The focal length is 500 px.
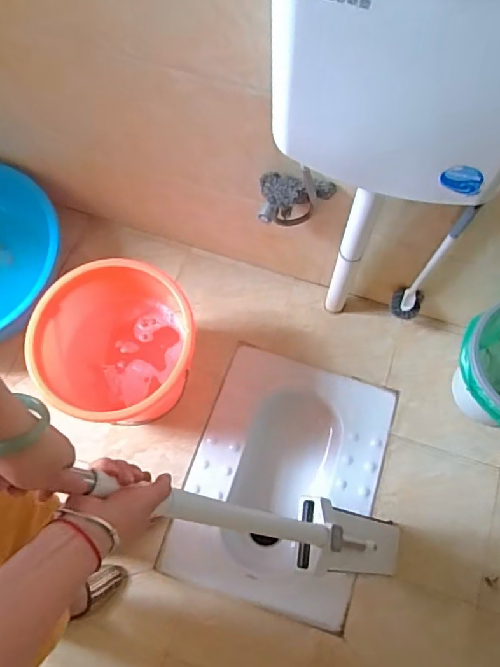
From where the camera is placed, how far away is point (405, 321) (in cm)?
126.9

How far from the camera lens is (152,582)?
1.09 metres

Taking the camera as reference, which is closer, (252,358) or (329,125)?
(329,125)

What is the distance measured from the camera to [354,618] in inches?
41.88

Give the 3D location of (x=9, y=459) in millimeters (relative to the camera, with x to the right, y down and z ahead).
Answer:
(-173, 91, 363)

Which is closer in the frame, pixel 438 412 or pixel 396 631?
pixel 396 631

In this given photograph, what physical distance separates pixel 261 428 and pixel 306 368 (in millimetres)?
187

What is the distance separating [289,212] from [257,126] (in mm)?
186

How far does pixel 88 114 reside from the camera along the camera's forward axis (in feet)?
3.43

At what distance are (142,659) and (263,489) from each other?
42.1 centimetres

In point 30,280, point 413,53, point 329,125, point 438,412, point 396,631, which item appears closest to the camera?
point 413,53

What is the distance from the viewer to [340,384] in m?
1.24

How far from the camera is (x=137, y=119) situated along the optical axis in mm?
1002

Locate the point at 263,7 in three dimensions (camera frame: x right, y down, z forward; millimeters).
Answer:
(18, -425, 657)

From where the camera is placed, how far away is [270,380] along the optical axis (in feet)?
4.10

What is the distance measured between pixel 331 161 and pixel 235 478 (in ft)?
2.44

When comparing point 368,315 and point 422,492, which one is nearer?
point 422,492

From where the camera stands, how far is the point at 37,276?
4.330 feet

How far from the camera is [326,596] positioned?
1083 millimetres

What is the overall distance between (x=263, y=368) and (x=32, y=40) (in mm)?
820

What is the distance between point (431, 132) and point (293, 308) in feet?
2.34

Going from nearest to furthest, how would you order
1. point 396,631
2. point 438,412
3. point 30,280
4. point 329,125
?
point 329,125 < point 396,631 < point 438,412 < point 30,280

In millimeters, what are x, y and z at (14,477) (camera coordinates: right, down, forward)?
(-177, 108, 379)
